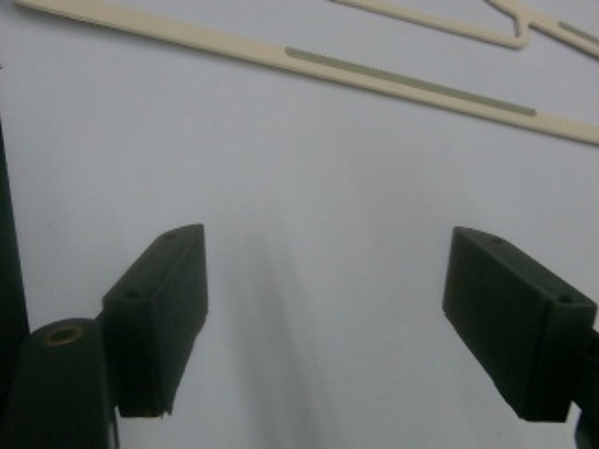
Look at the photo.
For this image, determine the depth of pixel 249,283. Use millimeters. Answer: Somewhere near 169 millimeters.
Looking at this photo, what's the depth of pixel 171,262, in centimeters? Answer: The camera is 8.0 centimeters from pixel 171,262.
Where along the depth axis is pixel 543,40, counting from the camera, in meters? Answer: About 0.262 meters from the camera.
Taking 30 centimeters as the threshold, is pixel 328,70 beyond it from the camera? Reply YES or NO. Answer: NO
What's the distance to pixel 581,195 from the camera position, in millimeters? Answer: I'd say 230 millimeters.
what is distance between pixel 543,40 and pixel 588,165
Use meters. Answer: About 0.088 meters apart.
